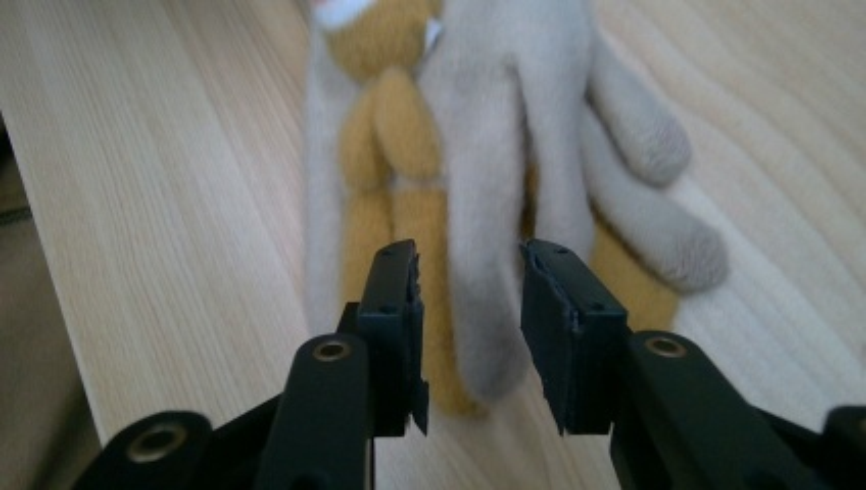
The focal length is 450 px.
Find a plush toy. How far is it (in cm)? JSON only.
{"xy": [521, 76], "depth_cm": 13.0}
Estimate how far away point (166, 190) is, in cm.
16.9
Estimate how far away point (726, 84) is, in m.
0.152
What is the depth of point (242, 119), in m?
0.172
